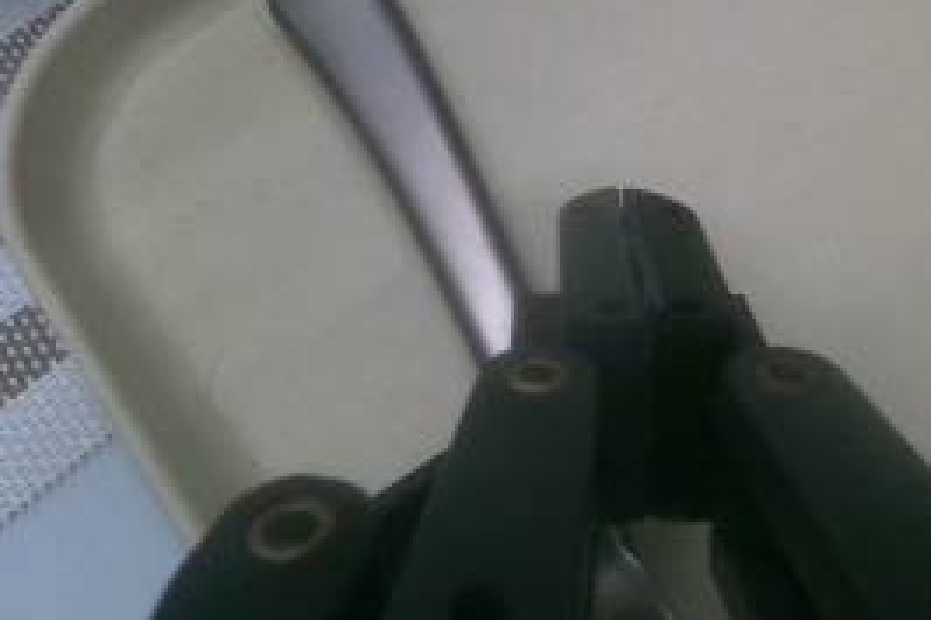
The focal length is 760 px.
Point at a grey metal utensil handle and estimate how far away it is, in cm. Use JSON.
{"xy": [330, 5], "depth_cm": 12.5}
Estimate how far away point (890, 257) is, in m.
0.116
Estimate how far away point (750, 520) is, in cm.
6.8
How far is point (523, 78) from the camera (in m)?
0.126
